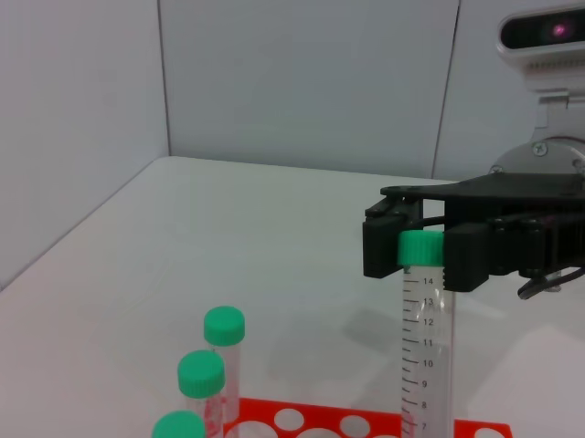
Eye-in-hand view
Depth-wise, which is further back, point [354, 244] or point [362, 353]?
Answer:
point [354, 244]
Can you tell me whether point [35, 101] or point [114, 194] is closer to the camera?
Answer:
point [35, 101]
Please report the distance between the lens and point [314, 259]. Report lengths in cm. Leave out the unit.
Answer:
55.9
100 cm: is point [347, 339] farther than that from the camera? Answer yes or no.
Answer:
no
